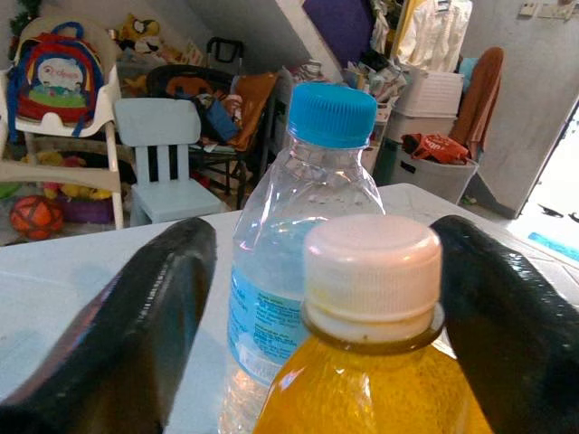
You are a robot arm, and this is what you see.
Question: Please tell me the depth of the pale cap at (372, 266) as seen from the camera. Measure in m.
Answer: 0.069

Question: Please tell me the depth of the surface at (113, 90) as seen from the camera. Measure in m.
Answer: 1.298

Question: Please tell me the depth of the surface at (282, 344) as seen from the camera. Measure in m.
Answer: 0.154

Question: Please tell me the depth of the surface at (429, 376) as seen from the camera. Measure in m.
Answer: 0.076

Question: Please tell me the depth of the surface at (113, 117) as seen from the camera. Measure in m.
Answer: 1.271

Question: Please tell me the depth of the surface at (415, 286) as seen from the camera. Measure in m.
Answer: 0.071

